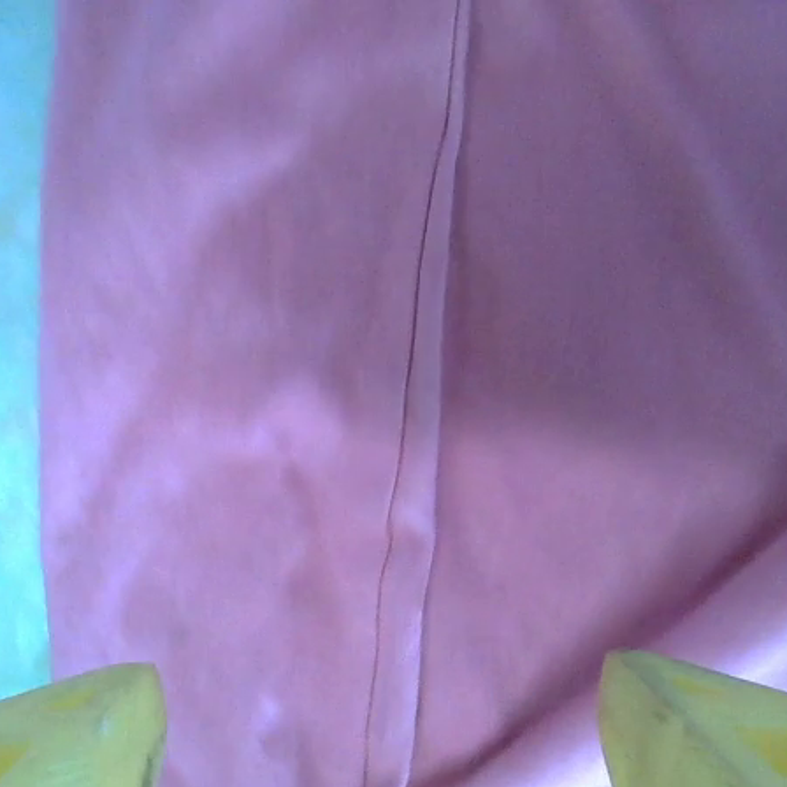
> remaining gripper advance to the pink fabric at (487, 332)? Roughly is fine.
11cm.
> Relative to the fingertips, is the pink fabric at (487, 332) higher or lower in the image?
Higher.
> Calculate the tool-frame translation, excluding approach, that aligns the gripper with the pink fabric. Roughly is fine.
3cm to the right, then 2cm up.
